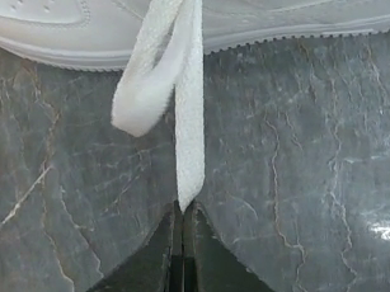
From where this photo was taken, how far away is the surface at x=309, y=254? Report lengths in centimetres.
The camera is separated from the surface at x=309, y=254 by 26.9 centimetres.
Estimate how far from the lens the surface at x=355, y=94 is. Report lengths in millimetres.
From where the picture was taken, the surface at x=355, y=94 is about 261 millimetres away.
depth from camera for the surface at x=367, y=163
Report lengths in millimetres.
From the viewpoint of this photo, the surface at x=367, y=163 is 261 millimetres away.
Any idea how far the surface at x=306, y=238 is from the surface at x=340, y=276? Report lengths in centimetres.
The distance of the surface at x=306, y=238 from the surface at x=340, y=276 is about 2.7 centimetres.
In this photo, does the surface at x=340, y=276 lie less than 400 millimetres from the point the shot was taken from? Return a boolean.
true
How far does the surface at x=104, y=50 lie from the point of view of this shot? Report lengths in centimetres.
The z-distance from the camera to the surface at x=104, y=50 is 25.3 centimetres.
